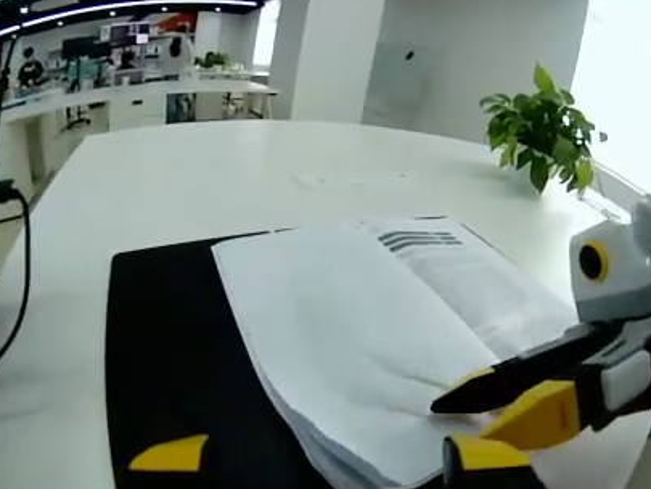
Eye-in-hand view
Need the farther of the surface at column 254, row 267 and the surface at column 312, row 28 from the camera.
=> the surface at column 312, row 28
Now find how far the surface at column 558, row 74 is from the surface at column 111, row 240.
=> ~2822 millimeters
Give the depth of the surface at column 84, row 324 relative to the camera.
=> ~228 millimeters
